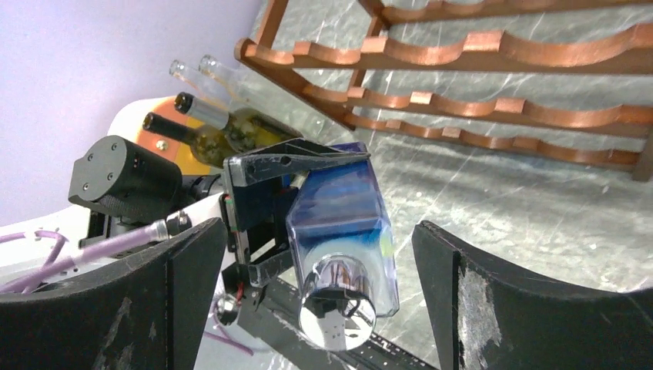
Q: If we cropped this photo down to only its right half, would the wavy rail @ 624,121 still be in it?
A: yes
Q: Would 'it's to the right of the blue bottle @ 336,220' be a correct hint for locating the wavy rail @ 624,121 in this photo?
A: yes
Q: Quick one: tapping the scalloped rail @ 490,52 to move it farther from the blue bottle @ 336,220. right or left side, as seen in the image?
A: left
